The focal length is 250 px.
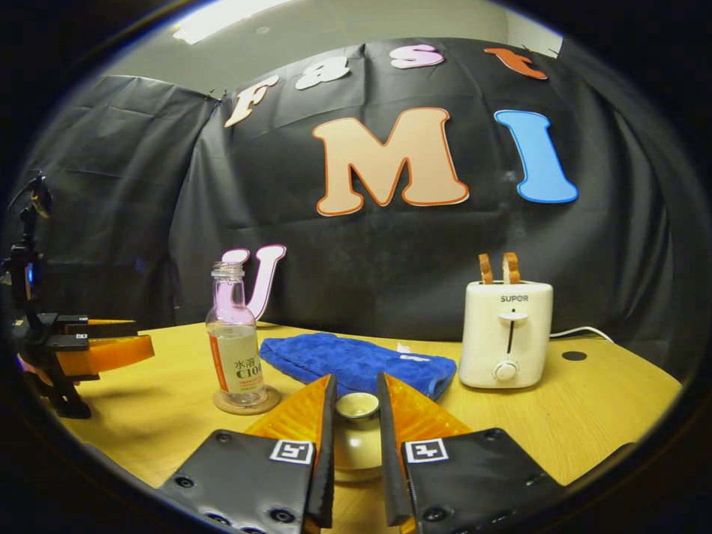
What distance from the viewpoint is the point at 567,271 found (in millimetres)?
396

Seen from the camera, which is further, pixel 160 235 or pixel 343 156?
pixel 160 235

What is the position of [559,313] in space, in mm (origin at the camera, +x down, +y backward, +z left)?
(120, -412, -480)

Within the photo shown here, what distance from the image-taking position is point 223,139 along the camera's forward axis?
864 millimetres

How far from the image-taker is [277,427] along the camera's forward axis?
0.229ft

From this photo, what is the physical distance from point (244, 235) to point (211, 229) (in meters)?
0.212

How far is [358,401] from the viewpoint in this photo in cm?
11.4

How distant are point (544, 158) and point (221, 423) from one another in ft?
2.768

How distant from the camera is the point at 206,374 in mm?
327

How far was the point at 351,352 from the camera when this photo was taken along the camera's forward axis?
0.425m

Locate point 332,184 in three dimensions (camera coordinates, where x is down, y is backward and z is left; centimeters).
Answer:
(-26.1, -63.8, 6.5)

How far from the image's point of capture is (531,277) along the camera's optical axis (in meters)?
0.449

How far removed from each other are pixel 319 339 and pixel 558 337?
0.586 metres

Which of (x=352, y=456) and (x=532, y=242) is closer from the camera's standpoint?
(x=352, y=456)

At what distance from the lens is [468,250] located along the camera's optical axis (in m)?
0.528

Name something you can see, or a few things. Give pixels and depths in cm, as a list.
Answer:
- teacup lid [357, 406]: 10.8 cm

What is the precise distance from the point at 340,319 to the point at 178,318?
881 millimetres

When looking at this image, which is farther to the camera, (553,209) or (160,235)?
(160,235)
